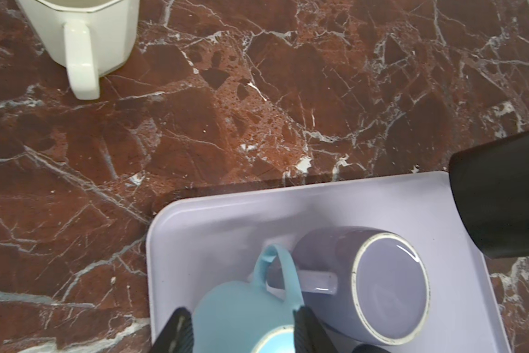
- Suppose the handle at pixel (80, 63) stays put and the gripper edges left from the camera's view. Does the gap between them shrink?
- Yes.
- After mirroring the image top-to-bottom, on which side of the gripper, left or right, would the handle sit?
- Left.
